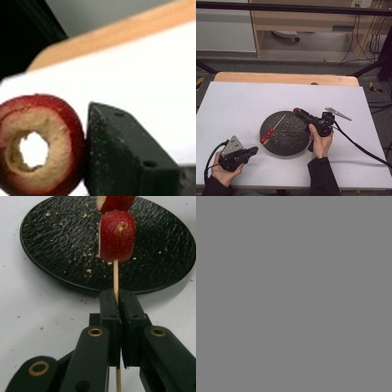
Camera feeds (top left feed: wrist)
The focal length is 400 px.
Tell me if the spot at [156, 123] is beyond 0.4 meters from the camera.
Nope
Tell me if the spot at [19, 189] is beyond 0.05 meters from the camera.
Yep
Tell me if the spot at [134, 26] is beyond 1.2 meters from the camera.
Nope
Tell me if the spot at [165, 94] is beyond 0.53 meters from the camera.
Nope
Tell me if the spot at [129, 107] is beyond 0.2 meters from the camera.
Yep
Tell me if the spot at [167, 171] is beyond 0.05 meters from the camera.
Yep
